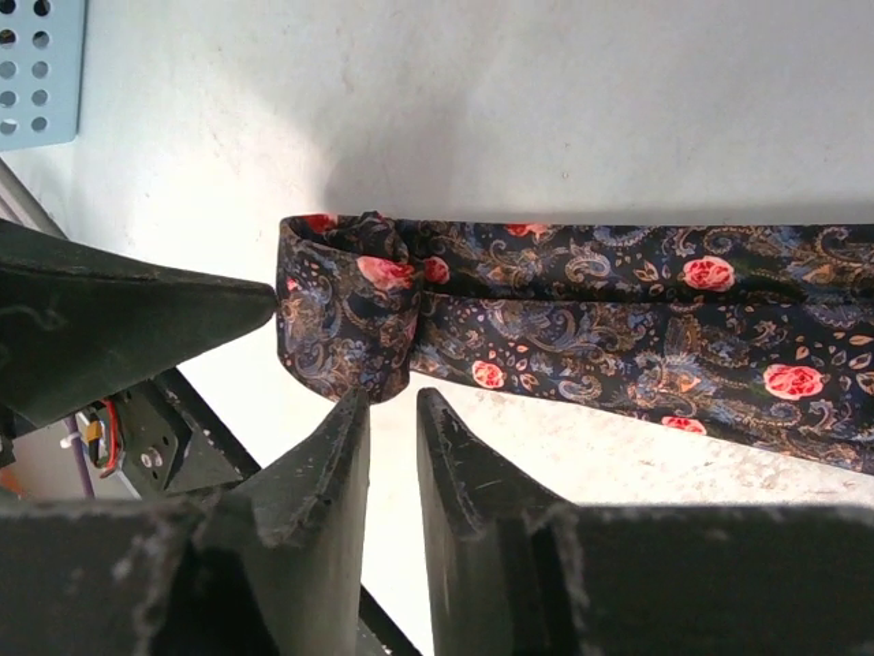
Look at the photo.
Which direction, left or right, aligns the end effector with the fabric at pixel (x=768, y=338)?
right

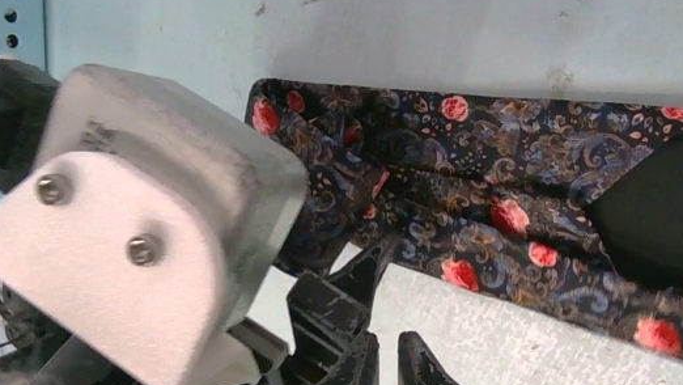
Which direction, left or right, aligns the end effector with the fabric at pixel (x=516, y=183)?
right

